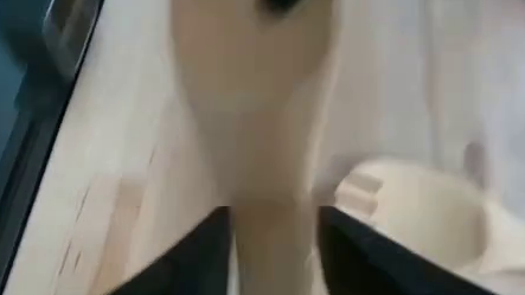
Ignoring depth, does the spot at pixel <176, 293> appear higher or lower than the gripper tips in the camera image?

lower

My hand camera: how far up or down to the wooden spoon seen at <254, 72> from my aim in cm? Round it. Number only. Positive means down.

-3

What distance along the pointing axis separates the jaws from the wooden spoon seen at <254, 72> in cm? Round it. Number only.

4

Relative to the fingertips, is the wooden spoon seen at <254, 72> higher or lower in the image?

higher

